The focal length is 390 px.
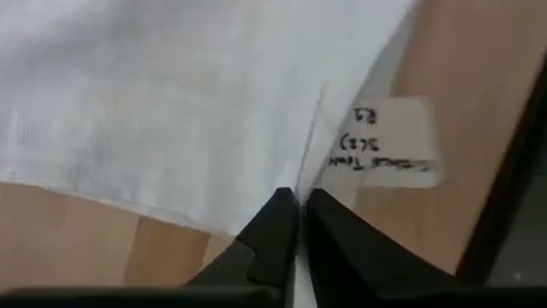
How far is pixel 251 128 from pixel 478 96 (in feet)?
0.441

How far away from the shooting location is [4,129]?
237 mm

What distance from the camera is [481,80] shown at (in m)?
0.229

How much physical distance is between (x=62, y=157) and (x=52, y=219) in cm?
4.2

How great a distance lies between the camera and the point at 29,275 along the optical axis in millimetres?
254

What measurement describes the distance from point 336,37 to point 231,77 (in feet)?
0.212

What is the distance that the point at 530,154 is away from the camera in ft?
0.773

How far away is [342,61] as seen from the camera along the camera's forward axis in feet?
0.734

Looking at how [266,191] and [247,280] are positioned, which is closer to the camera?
[247,280]

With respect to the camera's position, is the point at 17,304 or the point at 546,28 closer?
the point at 17,304

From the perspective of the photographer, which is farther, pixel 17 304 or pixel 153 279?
pixel 153 279

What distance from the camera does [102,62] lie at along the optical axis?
0.753ft

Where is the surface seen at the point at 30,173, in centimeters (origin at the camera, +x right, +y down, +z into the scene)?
(-15.2, 1.2, 24.1)

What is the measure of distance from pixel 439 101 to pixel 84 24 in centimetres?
21.2

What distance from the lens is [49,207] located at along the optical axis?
0.245 metres

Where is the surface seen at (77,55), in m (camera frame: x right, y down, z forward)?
(-0.117, -0.059, 0.228)

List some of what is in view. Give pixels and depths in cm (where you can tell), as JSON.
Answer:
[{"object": "towel", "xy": [308, 151]}, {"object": "small handwritten tag", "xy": [389, 145], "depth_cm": 23.6}]

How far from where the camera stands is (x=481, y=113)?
0.761 feet
